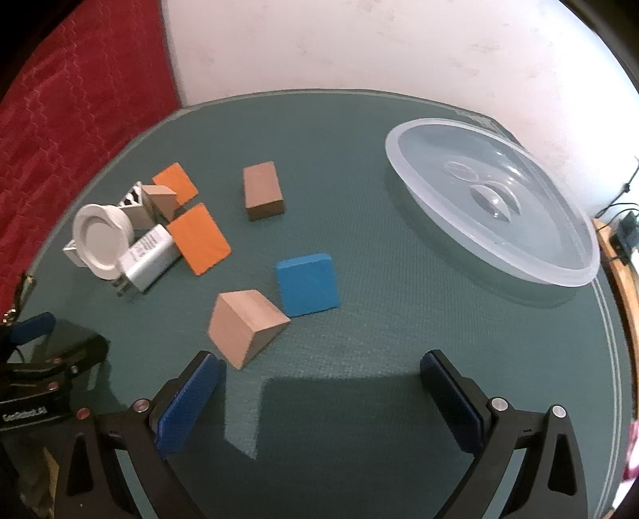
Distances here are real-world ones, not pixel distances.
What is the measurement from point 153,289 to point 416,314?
6.47 inches

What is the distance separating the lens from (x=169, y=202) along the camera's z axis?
16.0cm

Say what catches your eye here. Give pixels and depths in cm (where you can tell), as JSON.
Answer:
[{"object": "brown block", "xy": [263, 191], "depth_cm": 16.6}, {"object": "clear plastic bowl", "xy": [495, 199]}, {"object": "blue block", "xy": [308, 283], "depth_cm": 12.6}, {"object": "tan wooden wedge", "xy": [245, 327], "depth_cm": 10.5}]

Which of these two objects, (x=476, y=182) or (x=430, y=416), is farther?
(x=476, y=182)

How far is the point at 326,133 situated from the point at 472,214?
0.605ft

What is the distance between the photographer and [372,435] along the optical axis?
0.094 m

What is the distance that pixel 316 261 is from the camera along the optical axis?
124 mm

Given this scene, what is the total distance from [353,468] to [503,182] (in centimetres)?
29.1

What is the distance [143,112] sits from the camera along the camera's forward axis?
0.354 meters

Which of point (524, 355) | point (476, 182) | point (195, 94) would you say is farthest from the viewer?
point (195, 94)

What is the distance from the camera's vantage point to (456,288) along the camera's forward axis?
0.438ft

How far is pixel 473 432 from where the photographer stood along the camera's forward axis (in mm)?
57

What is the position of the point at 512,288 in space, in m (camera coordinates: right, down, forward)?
(0.131, 0.005, 0.132)

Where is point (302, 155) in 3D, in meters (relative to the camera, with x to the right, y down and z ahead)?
(-0.019, -0.123, 0.219)

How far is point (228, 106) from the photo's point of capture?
0.361 meters

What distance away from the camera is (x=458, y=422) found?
69 mm

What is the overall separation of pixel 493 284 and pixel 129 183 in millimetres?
391
